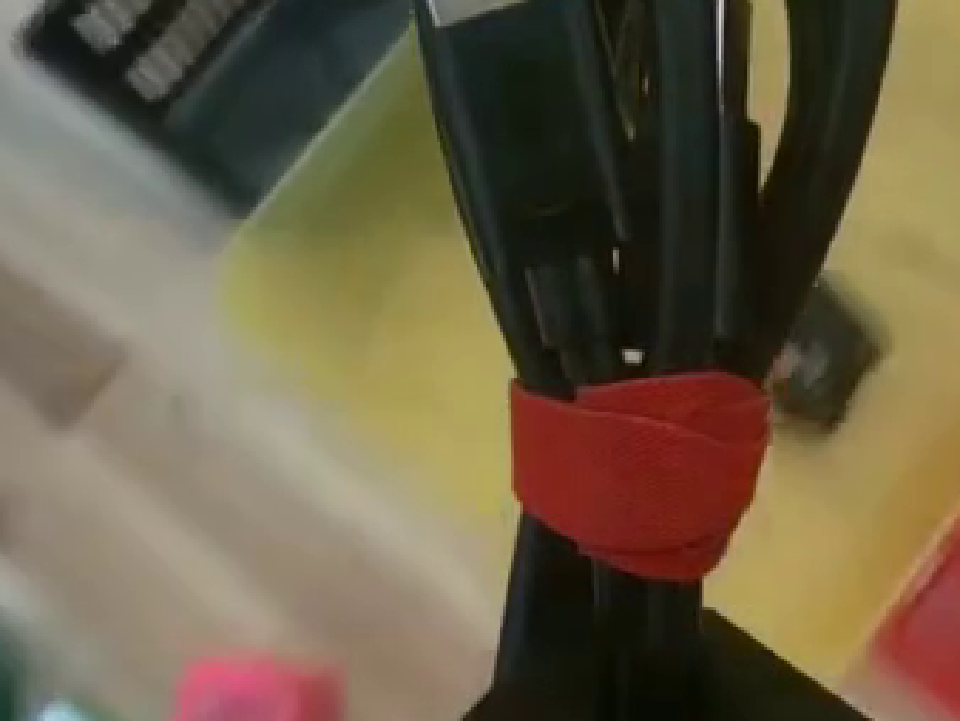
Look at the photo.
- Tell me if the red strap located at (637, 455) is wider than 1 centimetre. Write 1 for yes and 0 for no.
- 1
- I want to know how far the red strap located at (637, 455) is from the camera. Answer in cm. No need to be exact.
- 8 centimetres
